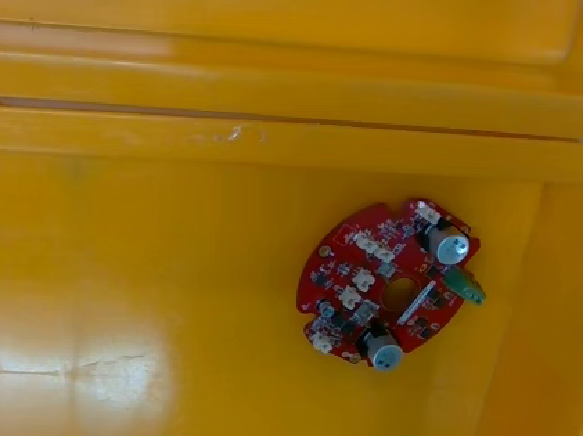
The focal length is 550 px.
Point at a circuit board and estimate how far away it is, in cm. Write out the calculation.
Location: (375, 265)
Endpoints: (309, 339), (462, 221)
Span in pixels = sqrt((462 - 309)^2 + (339 - 221)^2) = 193 px
Real span ≈ 9.4 cm
Depth = focal length * real span / span in pixels = 550 * 9.4 / 193 = 26.8 cm
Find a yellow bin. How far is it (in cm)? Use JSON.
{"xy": [140, 76], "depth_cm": 17.5}
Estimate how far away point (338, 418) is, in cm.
30.6
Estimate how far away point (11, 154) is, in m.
0.24
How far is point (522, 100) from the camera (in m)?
0.18
